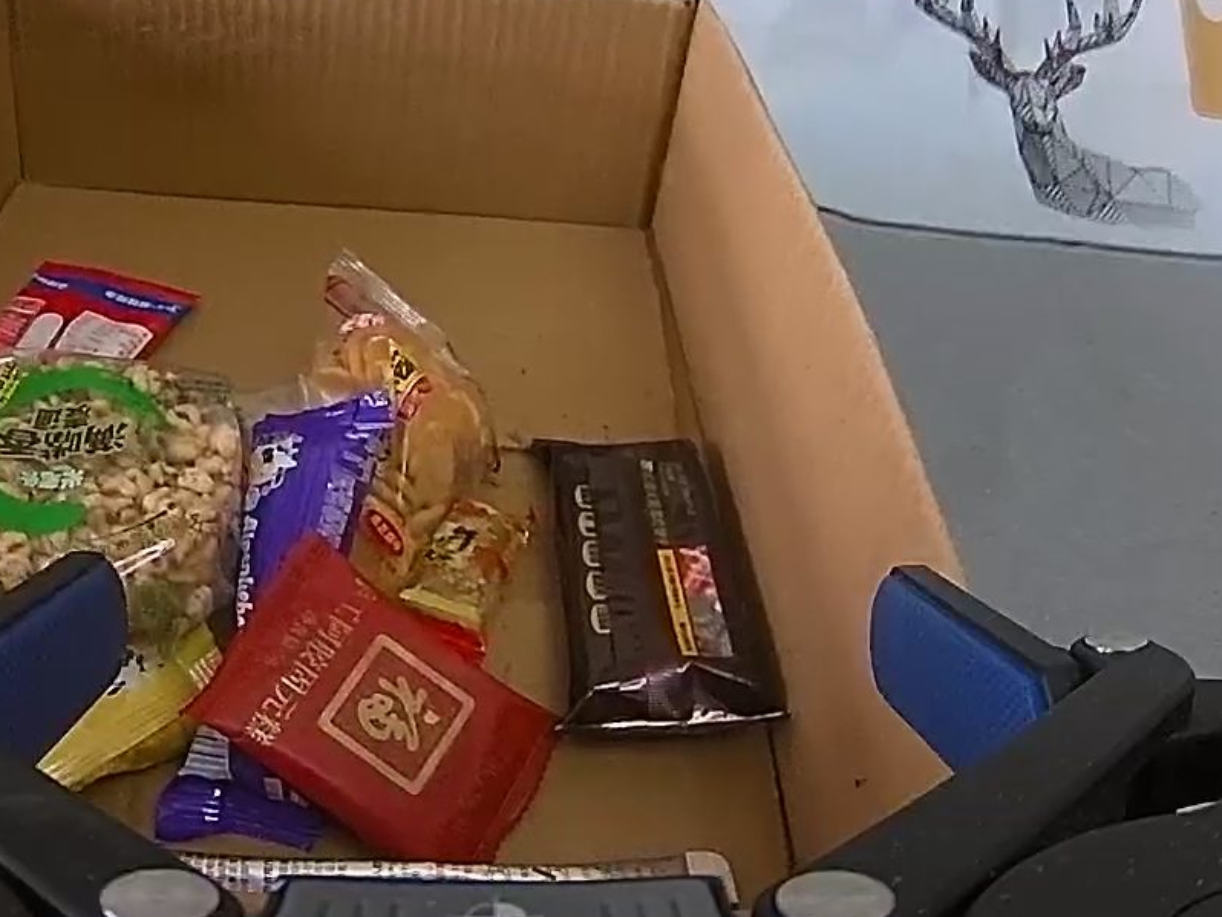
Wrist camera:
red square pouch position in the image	x=382, y=704
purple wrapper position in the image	x=311, y=481
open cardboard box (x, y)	x=343, y=107
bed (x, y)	bed not visible
